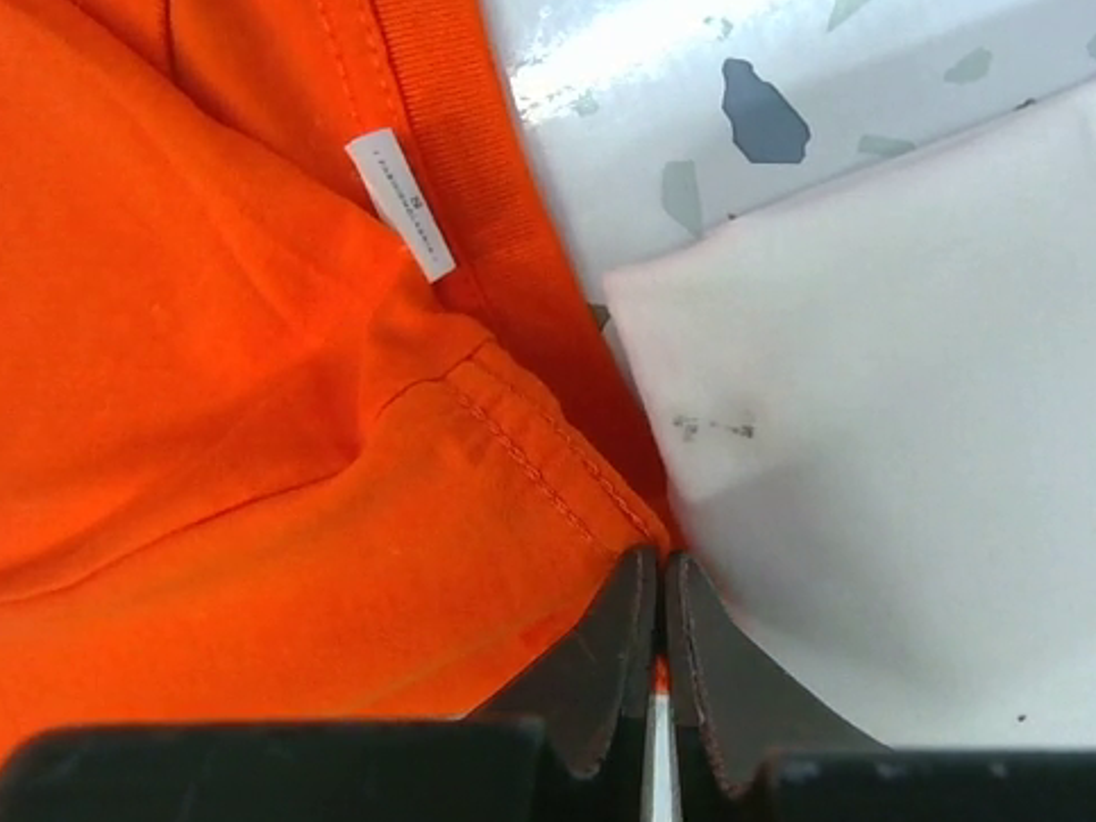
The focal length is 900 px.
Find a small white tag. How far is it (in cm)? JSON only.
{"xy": [407, 205], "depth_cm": 16.4}
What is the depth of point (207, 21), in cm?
15.9
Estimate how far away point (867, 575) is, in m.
0.15
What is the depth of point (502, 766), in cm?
3.5
